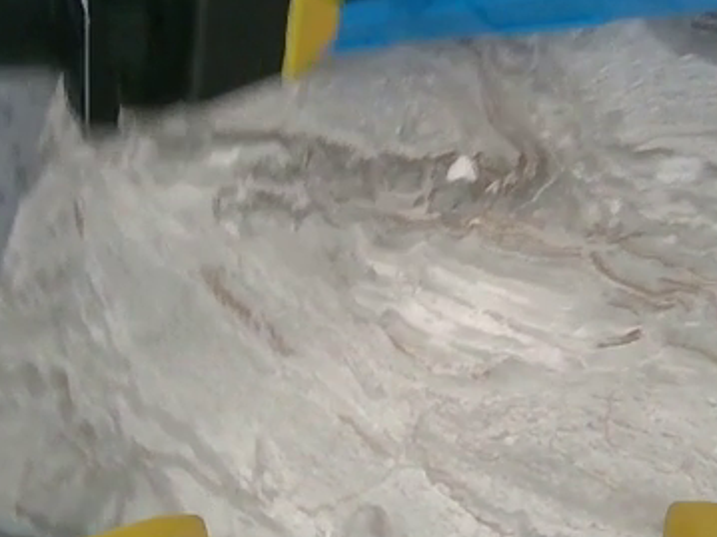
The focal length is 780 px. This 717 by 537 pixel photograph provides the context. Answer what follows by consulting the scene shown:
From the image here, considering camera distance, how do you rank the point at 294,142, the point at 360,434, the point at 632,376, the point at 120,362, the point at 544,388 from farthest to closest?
1. the point at 120,362
2. the point at 294,142
3. the point at 360,434
4. the point at 544,388
5. the point at 632,376

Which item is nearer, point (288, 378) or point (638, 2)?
point (638, 2)

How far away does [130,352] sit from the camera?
0.629 meters

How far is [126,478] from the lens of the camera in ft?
1.942

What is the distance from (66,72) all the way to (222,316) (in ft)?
1.070

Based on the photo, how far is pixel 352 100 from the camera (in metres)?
0.548

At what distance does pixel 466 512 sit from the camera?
1.349 feet

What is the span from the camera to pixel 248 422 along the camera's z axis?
1.732 feet

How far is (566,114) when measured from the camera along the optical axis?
1.431 ft

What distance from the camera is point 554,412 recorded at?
0.395 m

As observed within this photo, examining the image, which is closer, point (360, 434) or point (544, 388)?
point (544, 388)

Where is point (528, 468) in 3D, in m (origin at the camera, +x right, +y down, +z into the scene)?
(0.087, 0.102, 0.396)

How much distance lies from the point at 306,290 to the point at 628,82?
24.3 cm

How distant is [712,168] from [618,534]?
0.184 meters

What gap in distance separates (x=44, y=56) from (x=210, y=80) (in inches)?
2.02

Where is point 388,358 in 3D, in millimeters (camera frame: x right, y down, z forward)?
(19, 54, 470)

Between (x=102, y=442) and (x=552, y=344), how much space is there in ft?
1.241

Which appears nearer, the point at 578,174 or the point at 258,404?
the point at 578,174

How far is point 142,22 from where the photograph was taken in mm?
245

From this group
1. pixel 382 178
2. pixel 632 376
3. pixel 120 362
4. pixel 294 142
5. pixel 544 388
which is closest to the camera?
pixel 632 376

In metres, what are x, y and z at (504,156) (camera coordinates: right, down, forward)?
(0.087, -0.066, 0.456)

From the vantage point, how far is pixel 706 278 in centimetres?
36.3

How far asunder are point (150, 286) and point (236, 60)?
1.303 feet
